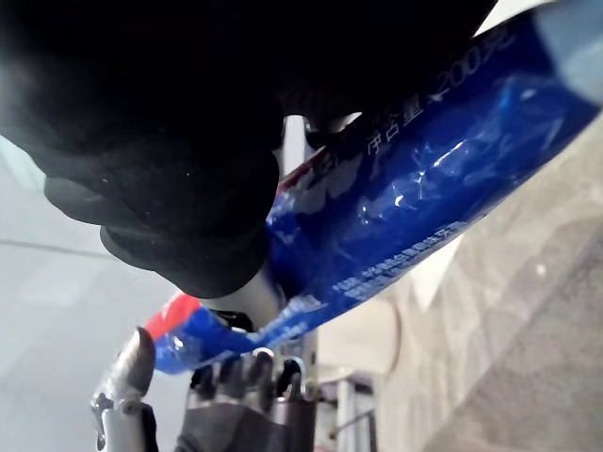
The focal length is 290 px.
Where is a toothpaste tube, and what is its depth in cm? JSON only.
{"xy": [417, 169], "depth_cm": 7.1}
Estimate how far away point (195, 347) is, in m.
0.128
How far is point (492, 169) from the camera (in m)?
0.066
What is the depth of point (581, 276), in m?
0.097
